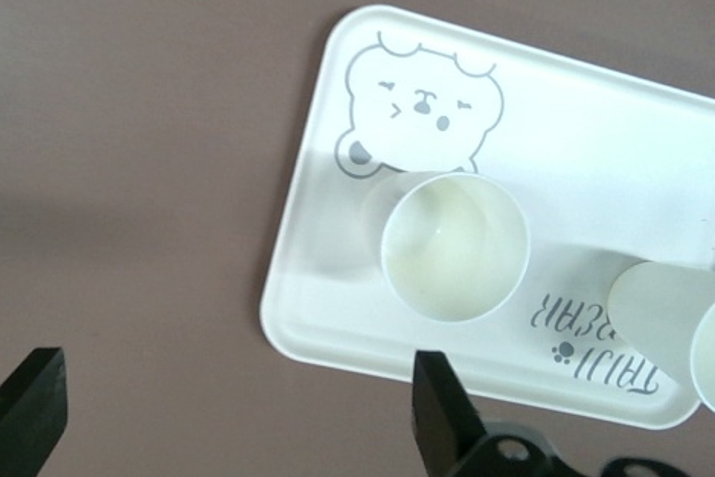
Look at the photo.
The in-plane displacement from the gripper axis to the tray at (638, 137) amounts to 24.6 cm to the right and 5.7 cm up.
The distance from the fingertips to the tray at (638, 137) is 33.8 cm.
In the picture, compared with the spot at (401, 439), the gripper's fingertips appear higher.
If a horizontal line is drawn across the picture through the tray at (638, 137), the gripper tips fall below it.
